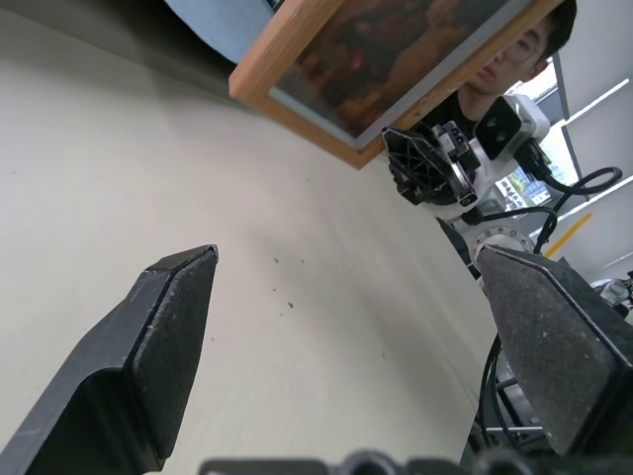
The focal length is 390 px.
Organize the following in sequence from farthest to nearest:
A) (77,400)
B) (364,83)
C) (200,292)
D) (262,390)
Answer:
(364,83)
(262,390)
(200,292)
(77,400)

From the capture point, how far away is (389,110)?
29.0 cm

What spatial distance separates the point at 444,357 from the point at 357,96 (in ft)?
0.953

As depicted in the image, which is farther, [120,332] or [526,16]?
[526,16]

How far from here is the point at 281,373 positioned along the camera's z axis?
0.756 ft

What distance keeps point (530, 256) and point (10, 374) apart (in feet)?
0.539

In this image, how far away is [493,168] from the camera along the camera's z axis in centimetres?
29.8

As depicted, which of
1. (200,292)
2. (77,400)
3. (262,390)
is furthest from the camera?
(262,390)

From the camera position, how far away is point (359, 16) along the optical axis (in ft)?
0.731

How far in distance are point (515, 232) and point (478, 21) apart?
0.623 feet

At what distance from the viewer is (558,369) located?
6.9 cm

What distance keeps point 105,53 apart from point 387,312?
320 mm

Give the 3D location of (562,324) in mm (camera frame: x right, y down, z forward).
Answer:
(44, 15, 69)

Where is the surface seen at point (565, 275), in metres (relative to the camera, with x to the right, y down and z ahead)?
(0.049, 0.007, 0.076)

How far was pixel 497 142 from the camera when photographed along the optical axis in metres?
0.294

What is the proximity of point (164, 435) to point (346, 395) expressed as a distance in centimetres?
21.0

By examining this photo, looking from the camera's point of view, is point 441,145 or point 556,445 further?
point 441,145

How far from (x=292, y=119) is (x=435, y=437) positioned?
0.271 m

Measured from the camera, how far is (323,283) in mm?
325

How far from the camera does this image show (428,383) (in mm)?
356

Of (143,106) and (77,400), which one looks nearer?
(77,400)

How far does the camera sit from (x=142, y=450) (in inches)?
2.58

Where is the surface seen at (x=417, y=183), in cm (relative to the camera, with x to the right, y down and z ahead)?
(8.0, -4.4, 30.8)
